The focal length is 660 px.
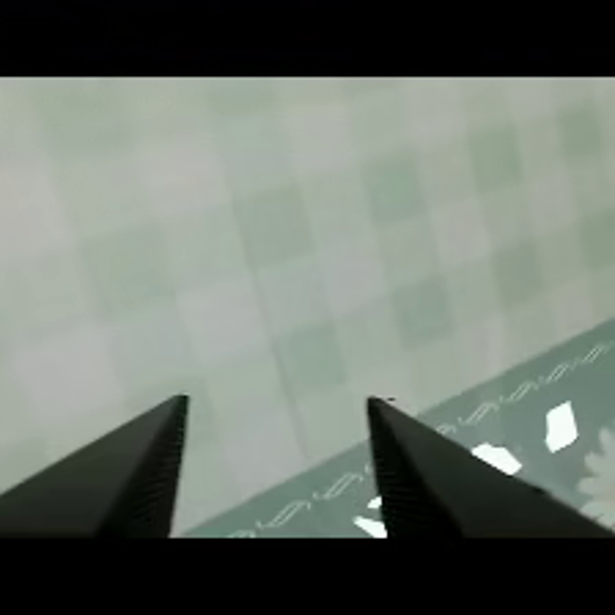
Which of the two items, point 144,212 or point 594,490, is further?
point 594,490

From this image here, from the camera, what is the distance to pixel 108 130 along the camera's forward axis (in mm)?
307

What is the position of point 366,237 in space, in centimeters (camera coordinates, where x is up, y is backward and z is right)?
(4.6, -37.7, 4.6)

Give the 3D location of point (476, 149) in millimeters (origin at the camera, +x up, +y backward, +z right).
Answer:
(106, -414, 119)

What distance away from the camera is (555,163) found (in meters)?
0.447

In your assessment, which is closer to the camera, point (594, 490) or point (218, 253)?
point (218, 253)

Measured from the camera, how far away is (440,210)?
40.1cm

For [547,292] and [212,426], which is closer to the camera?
[212,426]

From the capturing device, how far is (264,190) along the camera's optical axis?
34.6cm

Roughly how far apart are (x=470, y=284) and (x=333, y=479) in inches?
5.86

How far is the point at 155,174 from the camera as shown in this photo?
1.044 ft

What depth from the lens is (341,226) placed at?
36.9 cm

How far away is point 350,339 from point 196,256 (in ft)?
0.333

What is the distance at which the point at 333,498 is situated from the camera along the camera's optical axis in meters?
0.374

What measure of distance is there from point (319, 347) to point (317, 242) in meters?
0.058

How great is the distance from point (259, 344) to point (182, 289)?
0.051m

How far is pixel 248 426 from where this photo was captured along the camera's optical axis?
0.348 metres

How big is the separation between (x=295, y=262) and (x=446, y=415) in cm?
14.1

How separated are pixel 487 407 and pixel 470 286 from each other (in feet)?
0.258

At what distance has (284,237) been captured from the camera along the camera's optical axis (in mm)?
352

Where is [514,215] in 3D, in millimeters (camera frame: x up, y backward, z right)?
(67, -430, 149)
